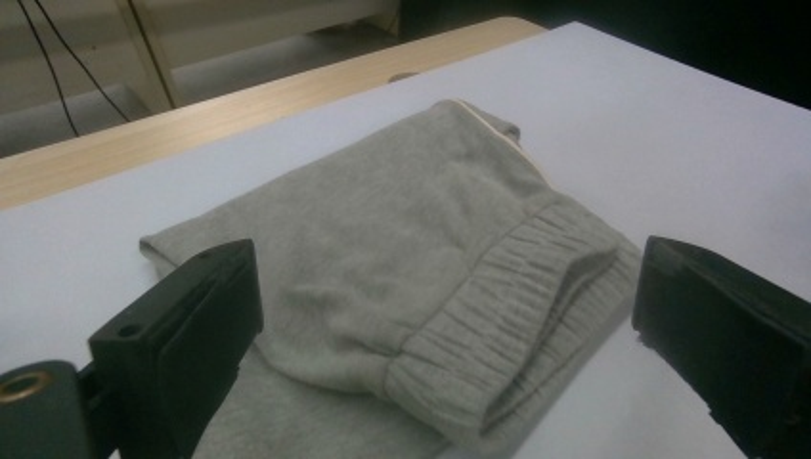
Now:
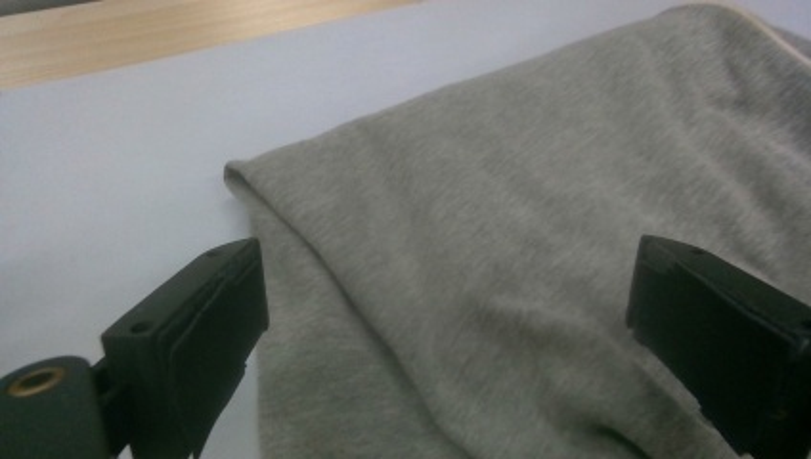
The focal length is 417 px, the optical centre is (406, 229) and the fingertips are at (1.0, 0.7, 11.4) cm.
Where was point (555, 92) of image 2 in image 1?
[357, 165]
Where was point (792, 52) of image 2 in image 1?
[486, 124]
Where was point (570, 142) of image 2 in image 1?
[362, 194]
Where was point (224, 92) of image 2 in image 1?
[141, 196]
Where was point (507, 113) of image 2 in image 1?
[324, 183]
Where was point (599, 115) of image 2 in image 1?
[383, 175]
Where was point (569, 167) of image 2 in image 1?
[358, 209]
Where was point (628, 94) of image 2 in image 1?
[400, 160]
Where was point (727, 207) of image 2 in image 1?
[447, 217]
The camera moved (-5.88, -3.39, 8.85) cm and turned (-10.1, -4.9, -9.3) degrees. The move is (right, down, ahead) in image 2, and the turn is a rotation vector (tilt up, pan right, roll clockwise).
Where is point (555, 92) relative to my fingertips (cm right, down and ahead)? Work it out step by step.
Match in image 1: (357, 165)
Lens distortion: small
Corrected for the turn = (357, 165) rotated by (10.1, 4.9, 9.3) degrees = (409, 83)
Disparity in x = 409 - 555 = -146 px
Pixels from centre = 409 - 406 = 3 px
Depth = (focal length · move right - pixels from centre · move ahead) / disparity = (417 · (-5.88) - 3 · 8.85) / (-146) = (-2451.96 - 26.55) / (-146) = -2478.51 / (-146) = 17.0 cm
Right of the camera = (x - centre x) · depth / focal length = (555 - 406) · 17.0 / 417 = 6.1 cm
Down from the camera = (y - centre y) · depth / focal length = (92 - 229) · 17.0 / 417 = -5.6 cm
Offset = (right, down, depth) - fingertips = (6.1, -5.6, 17.0) - (1.0, 0.7, 11.4) = (5.1, -6.3, 5.6) cm
Between the fingers? no
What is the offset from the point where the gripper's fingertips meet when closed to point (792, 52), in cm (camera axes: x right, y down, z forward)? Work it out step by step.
Match in image 1: (486, 124)
Lens distortion: small
Corrected for the turn = (486, 124) rotated by (10.1, 4.9, 9.3) degrees = (553, 57)
Disparity in x = 553 - 792 = -239 px
Pixels from centre = 553 - 406 = 147 px
Depth = (focal length · move right - pixels from centre · move ahead) / disparity = (417 · (-5.88) - 147 · 8.85) / (-239) = (-2451.96 - 1300.95) / (-239) = -3752.91 / (-239) = 15.7 cm
Right of the camera ≈ 14.7 cm
Down from the camera ≈ -6.7 cm
Offset = (right, down, depth) - fingertips = (14.7, -6.7, 15.7) - (1.0, 0.7, 11.4) = (13.7, -7.4, 4.3) cm
Between the fingers? no
